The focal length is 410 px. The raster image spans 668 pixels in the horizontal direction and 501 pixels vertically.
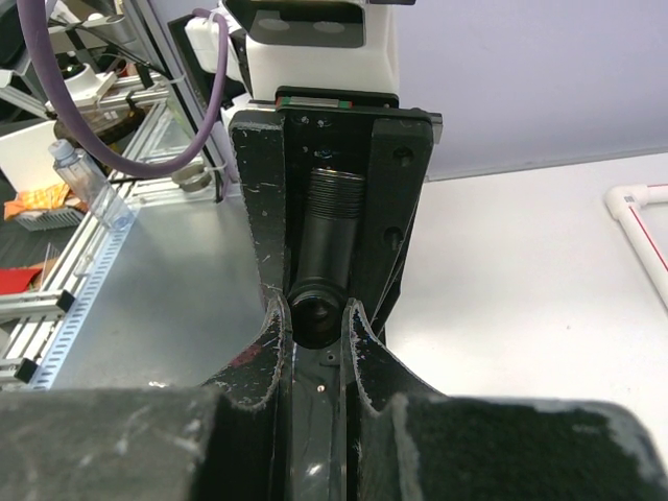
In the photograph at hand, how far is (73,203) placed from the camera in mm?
2103

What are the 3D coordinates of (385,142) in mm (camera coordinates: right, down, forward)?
(19, -40, 147)

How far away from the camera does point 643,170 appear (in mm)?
622

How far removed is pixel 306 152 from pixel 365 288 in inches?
2.35

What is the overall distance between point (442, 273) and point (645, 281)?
0.248 m

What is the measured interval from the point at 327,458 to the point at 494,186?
19.05 inches

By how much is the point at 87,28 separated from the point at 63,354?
18.89 inches

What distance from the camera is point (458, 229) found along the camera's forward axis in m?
0.621

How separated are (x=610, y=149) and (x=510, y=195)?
243mm

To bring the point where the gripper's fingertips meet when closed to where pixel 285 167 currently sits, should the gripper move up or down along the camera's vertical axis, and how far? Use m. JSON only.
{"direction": "up", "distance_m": 0.053}

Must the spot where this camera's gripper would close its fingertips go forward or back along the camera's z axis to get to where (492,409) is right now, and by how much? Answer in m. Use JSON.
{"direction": "back", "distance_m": 0.115}

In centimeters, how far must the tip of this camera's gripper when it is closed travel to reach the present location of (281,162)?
5.7

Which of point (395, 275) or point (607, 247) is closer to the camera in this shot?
point (395, 275)

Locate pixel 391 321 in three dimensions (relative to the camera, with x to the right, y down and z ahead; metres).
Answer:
(0.076, 0.089, 0.539)

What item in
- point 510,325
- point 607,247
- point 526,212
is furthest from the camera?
point 526,212

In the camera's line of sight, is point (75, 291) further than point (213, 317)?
Yes

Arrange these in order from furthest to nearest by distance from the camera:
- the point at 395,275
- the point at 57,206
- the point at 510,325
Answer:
the point at 57,206 > the point at 510,325 > the point at 395,275

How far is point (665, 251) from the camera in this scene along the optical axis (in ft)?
1.725

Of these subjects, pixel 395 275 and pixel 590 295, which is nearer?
pixel 395 275

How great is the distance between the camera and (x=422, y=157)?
0.492ft

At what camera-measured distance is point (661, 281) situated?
48.4 centimetres

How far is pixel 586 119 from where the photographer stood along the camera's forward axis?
0.680m

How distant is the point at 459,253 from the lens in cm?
59.1

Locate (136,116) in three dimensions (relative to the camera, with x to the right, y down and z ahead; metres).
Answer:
(-0.568, -0.395, 1.166)

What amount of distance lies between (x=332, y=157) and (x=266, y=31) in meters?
0.049

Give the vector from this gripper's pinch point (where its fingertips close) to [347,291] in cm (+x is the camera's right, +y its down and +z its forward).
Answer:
(0.9, -0.6, 0.2)

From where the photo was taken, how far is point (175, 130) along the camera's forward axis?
0.984 meters
